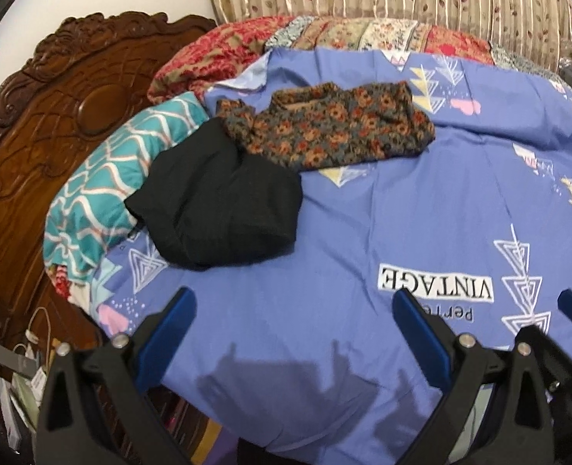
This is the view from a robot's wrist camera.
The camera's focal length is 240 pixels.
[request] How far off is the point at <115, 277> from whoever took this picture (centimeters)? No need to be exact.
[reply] About 36 centimeters
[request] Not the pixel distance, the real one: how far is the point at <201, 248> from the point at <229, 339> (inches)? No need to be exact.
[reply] About 5 inches
